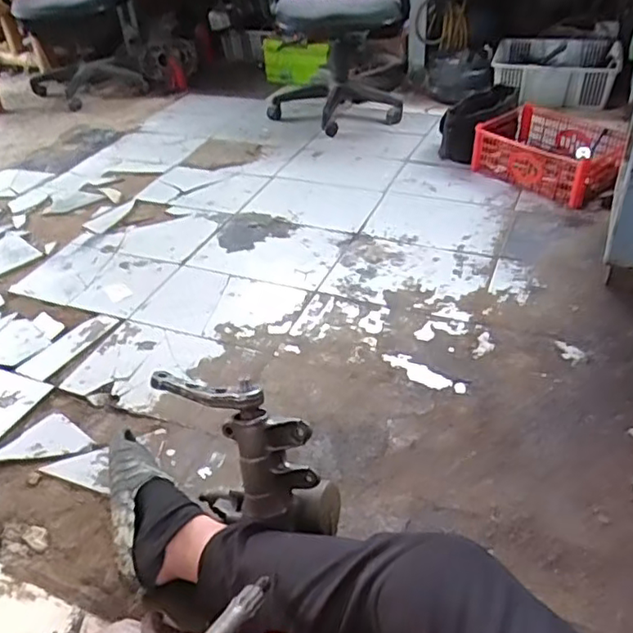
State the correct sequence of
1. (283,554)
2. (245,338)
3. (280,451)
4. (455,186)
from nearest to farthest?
(283,554), (280,451), (245,338), (455,186)

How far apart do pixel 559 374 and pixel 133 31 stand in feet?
6.605

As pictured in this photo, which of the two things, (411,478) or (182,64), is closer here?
(411,478)

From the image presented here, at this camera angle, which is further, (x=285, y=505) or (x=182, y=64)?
(x=182, y=64)

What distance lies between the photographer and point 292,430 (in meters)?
0.879

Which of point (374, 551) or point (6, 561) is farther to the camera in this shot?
point (6, 561)

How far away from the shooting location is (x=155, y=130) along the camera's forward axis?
2125 millimetres

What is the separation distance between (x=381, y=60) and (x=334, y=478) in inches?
56.16

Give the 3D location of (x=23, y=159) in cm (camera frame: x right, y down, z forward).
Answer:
(-96.5, -51.5, 202.2)

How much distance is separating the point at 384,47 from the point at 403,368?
3.841ft

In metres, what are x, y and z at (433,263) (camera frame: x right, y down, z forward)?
(0.285, -0.128, 1.493)

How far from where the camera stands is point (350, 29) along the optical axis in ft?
5.546

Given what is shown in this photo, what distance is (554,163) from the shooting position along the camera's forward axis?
1510mm

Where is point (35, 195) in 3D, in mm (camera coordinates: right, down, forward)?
(-857, -371, 1875)

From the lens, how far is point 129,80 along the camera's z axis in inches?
93.55

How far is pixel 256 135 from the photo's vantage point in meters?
2.040

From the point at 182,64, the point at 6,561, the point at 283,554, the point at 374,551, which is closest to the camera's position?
the point at 374,551

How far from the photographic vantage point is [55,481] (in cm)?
109.7

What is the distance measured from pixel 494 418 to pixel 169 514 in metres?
0.595

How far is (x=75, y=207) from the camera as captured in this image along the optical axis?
5.890 ft

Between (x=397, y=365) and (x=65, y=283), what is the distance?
0.857 meters

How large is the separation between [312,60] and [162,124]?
56.3 centimetres

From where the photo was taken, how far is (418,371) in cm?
124.3
